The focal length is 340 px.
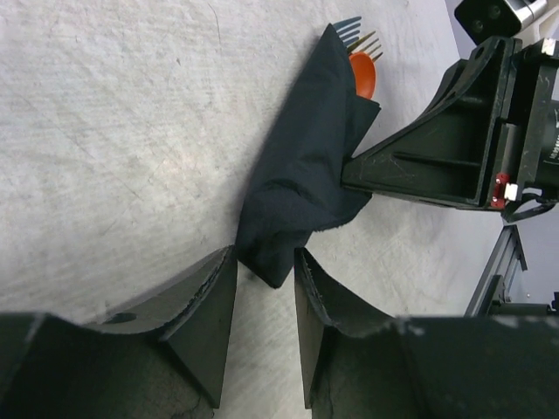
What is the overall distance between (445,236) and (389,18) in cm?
24.1

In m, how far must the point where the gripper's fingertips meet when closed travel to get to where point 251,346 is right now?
0.04

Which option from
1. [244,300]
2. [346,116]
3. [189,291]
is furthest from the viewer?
[346,116]

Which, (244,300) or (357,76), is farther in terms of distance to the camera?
(357,76)

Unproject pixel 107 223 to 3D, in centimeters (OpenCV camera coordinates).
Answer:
(-5.9, 0.3, 11.8)

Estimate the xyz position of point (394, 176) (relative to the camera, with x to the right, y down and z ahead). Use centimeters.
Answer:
(7.2, -2.3, 21.1)

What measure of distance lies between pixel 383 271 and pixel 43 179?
220 millimetres

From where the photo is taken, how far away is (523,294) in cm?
66.2

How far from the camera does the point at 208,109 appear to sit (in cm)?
15.9

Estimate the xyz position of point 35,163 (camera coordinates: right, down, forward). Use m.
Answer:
(-0.075, -0.015, 0.105)

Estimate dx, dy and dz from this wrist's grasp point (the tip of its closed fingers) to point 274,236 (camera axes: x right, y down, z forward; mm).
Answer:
(4, -7, 8)

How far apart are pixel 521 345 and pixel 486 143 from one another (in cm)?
19.7

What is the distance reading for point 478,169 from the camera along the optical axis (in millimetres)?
197

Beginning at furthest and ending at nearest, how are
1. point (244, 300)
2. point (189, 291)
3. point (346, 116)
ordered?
point (346, 116)
point (244, 300)
point (189, 291)

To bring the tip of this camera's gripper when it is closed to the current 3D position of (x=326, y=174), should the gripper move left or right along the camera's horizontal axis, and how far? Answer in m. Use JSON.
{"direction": "right", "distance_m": 0.032}

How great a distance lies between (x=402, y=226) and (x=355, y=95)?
0.411ft

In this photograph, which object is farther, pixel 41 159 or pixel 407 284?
pixel 407 284

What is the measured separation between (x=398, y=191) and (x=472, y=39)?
144 mm

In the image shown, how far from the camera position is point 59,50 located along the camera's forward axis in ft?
0.38

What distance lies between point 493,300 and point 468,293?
0.221 feet

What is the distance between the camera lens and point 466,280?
0.40 metres

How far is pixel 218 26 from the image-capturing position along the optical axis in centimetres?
17.3

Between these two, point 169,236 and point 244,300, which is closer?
point 169,236

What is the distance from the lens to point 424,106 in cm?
39.2

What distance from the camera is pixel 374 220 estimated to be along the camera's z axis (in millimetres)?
259

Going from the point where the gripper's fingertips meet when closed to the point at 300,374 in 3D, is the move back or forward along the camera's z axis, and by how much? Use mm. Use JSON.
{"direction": "forward", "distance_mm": 25}

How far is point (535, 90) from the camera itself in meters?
0.19
